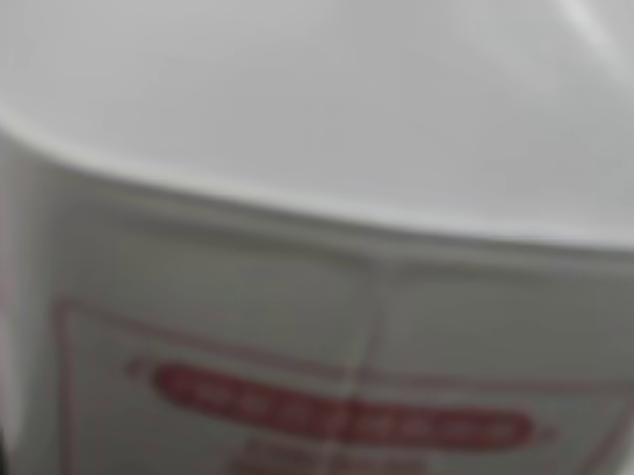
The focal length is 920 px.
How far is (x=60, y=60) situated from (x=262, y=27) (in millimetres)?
42

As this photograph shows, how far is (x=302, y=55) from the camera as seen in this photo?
0.188 m

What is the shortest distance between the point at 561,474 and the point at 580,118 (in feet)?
0.370

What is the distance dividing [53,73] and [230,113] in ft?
0.119

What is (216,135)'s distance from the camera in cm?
17.0

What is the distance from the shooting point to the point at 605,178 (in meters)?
0.188

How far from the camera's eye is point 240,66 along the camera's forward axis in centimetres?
18.2

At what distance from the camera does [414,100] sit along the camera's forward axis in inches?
7.45

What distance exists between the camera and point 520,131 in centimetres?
19.2

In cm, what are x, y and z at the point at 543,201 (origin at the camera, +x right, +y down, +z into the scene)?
(4.3, -0.7, 18.0)

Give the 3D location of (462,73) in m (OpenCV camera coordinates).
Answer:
(0.031, -0.035, 0.198)

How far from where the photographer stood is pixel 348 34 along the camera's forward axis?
0.639ft

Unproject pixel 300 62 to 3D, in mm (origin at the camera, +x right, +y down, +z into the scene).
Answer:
(-3, -36, 186)

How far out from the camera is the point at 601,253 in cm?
16.9

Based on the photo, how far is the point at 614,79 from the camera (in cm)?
20.9
